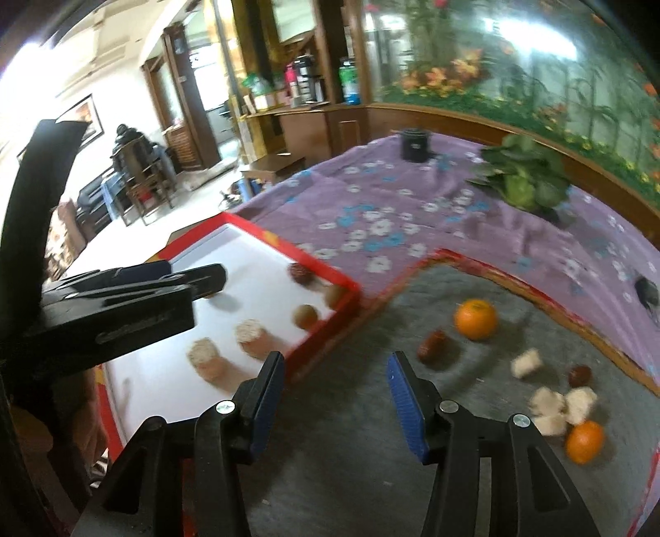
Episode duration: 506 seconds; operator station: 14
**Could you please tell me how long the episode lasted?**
The episode lasted 506 seconds.

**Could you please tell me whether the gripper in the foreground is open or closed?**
Open

**Under 0.31 m from the camera, the dark red fruit near (300, 272)? True or false?**
true

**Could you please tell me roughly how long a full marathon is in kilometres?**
About 42 kilometres

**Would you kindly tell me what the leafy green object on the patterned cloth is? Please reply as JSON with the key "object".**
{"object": "plant"}

**The spot at pixel (393, 125) or the spot at pixel (429, 296), which one's closer?**
spot at pixel (429, 296)

**Estimate how far from the lens the grey mat near (371, 454) is. (in m) Leave out the unit.**
0.140

**Given the spot at pixel (263, 428) and the red-rimmed white tray near (330, 272), return the one closer to the camera.**
spot at pixel (263, 428)

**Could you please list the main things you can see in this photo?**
Gripper, tray, small food items, grey mat, floral tablecloth, plant, chair

